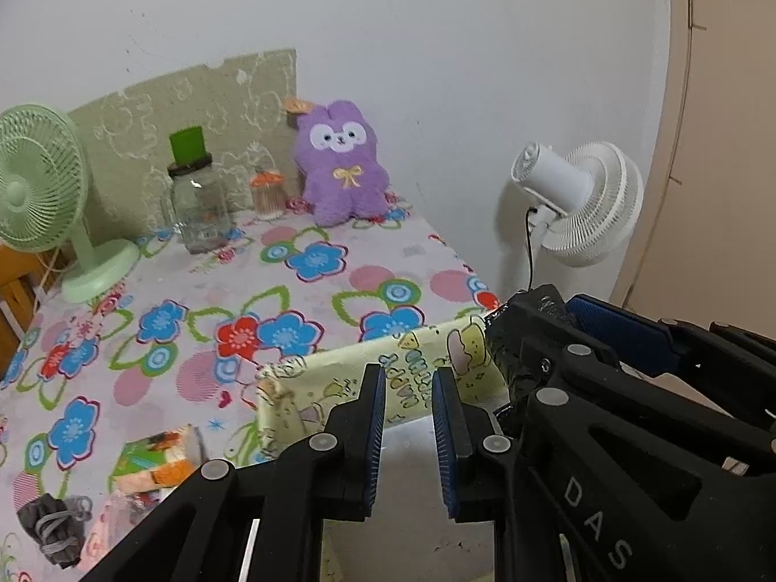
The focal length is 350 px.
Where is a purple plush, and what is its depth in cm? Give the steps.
Pixel: (340, 165)
Edge pixels: (301, 170), (377, 156)
Size in pixels = sqrt((377 - 301)^2 + (170 - 156)^2) = 77 px
True size: about 12.1 cm
Depth = focal length * true size / size in pixels = 350 * 12.1 / 77 = 55.0 cm
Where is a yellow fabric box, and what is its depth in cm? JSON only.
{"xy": [401, 371], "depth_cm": 21.0}
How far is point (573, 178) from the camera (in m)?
0.615
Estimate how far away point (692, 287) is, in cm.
82.3
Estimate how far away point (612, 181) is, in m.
0.571
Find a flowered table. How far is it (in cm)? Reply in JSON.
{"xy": [264, 278], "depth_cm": 41.8}
